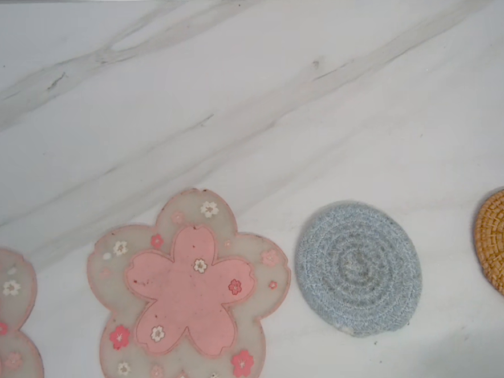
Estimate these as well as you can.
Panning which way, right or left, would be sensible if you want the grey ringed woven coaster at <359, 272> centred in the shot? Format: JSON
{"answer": "right"}

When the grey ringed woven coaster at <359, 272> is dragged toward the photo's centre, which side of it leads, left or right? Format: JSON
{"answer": "left"}

